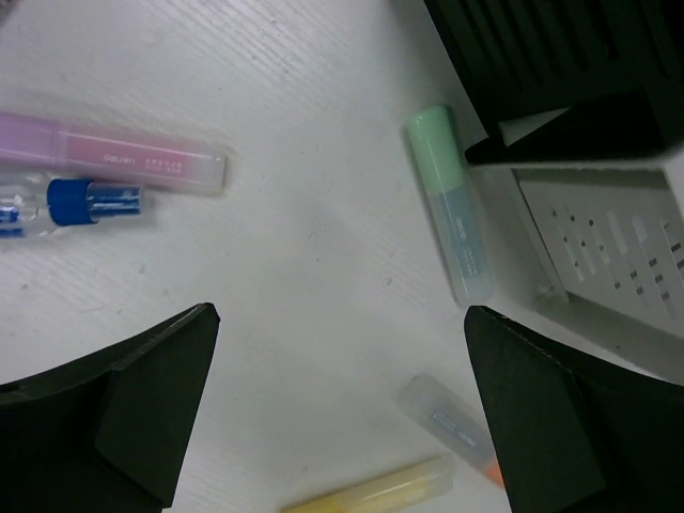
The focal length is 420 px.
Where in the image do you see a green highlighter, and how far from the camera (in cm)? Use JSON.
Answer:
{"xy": [451, 203], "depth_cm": 23.1}

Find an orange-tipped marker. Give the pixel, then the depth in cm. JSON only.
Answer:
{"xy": [453, 422], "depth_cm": 26.9}

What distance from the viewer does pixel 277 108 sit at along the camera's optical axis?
221mm

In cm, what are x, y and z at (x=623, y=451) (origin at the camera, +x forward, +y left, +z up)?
(6.4, -4.4, -3.0)

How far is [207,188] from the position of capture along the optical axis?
22.2 cm

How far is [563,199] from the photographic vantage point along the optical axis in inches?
8.13

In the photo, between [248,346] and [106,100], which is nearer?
[106,100]

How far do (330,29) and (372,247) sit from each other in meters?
0.118

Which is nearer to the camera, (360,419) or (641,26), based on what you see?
(641,26)

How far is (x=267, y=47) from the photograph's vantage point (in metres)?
0.215

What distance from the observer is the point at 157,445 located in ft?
0.342

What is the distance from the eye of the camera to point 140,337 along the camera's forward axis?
109mm

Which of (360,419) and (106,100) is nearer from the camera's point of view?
(106,100)

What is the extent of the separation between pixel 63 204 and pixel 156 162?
46 mm

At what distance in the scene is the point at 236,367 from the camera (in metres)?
0.243

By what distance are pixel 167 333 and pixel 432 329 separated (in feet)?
0.593

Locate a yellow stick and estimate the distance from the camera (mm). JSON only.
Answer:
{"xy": [373, 494], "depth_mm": 271}

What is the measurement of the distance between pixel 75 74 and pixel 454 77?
196 millimetres

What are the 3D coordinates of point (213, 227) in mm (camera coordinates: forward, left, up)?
(227, 67, 15)

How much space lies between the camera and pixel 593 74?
14.3cm
